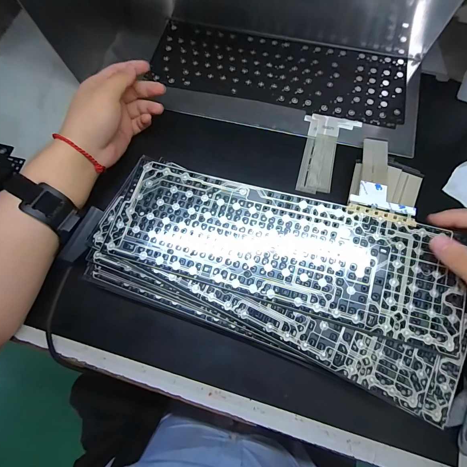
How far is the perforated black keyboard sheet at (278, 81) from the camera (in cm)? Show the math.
Edges: (154, 52), (406, 94)
True size ≈ 37.9 cm
Size in pixels = √((406 − 154)² + (94 − 52)²) = 255 px
Focal length ≈ 280 px
Depth = focal length × true size / size in pixels = 280 × 37.9 / 255 = 41.6 cm
